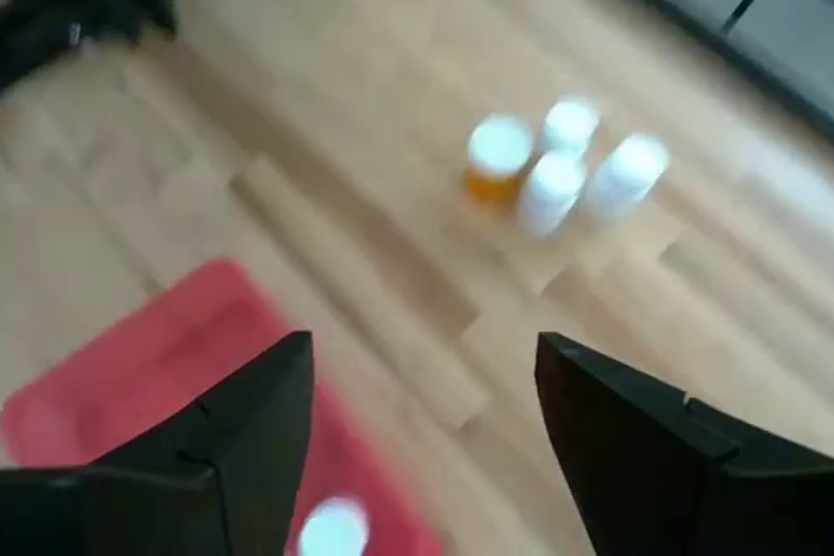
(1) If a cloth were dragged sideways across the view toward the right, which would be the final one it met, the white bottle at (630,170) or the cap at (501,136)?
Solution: the white bottle
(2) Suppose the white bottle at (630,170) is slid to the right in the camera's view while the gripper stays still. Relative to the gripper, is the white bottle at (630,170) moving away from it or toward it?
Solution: away from it
